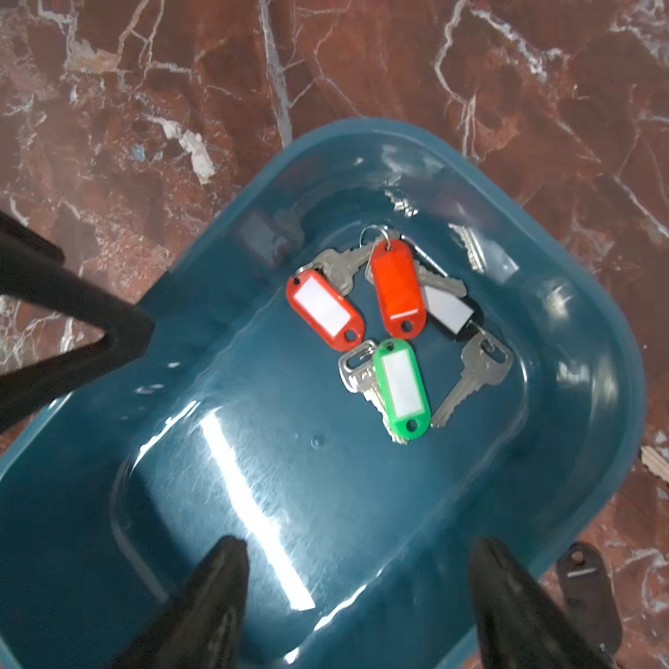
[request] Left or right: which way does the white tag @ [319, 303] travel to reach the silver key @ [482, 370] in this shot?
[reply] right
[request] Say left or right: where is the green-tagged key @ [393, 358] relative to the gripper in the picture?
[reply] right
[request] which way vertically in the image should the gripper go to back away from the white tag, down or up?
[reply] down
